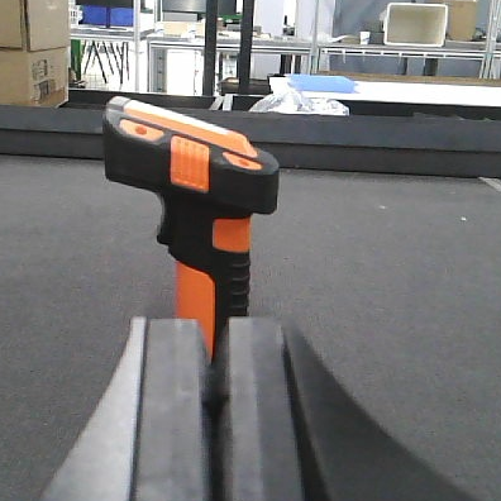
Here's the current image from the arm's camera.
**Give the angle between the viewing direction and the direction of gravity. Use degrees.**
68°

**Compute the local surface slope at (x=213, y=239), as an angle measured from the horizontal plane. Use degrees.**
89°

